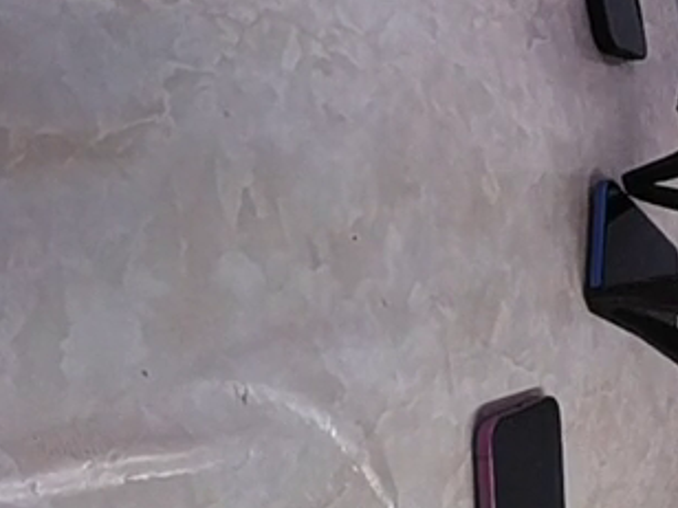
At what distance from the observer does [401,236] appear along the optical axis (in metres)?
0.30

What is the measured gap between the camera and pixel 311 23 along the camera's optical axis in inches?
10.78

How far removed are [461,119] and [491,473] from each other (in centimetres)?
15.5

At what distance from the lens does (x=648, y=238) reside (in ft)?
1.55

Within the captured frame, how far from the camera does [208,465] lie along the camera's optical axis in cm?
22.3

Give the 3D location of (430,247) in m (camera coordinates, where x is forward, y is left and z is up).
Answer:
(0.314, -0.037, 0.003)

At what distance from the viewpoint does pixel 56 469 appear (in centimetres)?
18.7

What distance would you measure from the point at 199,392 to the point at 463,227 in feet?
0.50

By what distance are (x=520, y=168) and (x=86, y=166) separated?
23.7 centimetres

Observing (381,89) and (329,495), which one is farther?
(381,89)

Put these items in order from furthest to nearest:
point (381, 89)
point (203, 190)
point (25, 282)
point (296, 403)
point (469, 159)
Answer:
point (469, 159), point (381, 89), point (296, 403), point (203, 190), point (25, 282)

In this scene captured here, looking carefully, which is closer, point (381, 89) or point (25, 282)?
point (25, 282)

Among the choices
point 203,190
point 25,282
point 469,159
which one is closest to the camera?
point 25,282

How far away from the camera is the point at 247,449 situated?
235 mm

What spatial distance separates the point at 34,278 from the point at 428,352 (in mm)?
167

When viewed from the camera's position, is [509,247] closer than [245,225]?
No

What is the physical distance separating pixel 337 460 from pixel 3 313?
0.13m

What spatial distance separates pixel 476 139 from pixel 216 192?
0.510ft

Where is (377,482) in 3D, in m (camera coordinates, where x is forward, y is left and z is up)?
(0.279, -0.015, -0.084)

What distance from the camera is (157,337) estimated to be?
0.21 meters

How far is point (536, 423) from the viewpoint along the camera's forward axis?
35.4 centimetres

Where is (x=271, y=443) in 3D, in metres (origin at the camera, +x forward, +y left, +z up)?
(0.243, 0.021, -0.061)

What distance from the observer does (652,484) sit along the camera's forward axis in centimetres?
48.8
